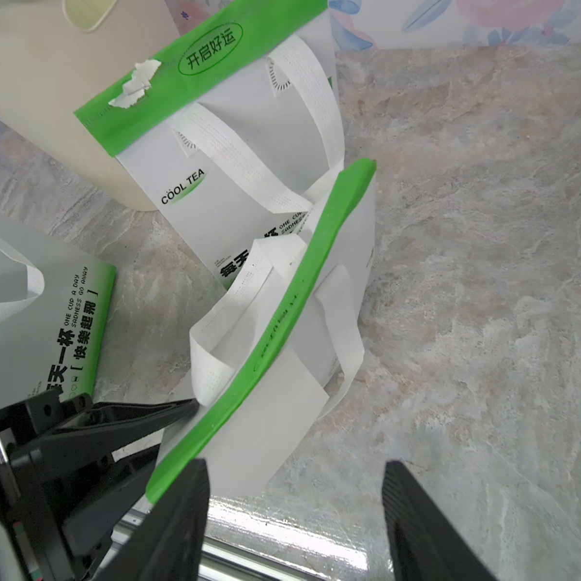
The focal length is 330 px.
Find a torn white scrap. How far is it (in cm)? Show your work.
Position in the image: (134, 87)
Opposite edges: (120, 107), (154, 59)
Apparent size = √((154 - 120)² + (107 - 59)²) = 59 px
Real size ≈ 3.6 cm
Depth = focal length × real size / apparent size = 330 × 3.6 / 59 = 20.1 cm
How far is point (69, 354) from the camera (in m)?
0.428
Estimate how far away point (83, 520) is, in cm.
16.7
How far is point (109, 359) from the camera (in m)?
0.476
